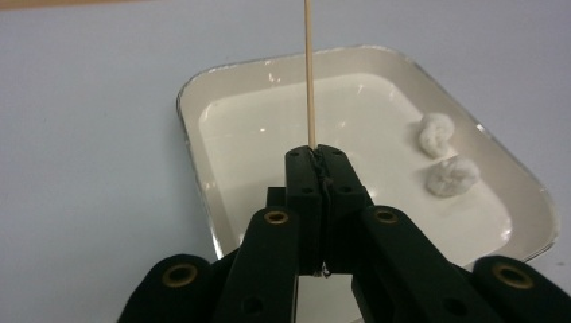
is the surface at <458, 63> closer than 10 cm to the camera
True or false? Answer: False
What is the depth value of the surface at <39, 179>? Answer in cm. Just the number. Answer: 13.6
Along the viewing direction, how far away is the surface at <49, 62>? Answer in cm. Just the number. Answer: 18.5
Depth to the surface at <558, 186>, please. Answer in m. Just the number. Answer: 0.163
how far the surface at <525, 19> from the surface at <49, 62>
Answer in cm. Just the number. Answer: 40.9
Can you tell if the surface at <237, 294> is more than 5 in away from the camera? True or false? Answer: False
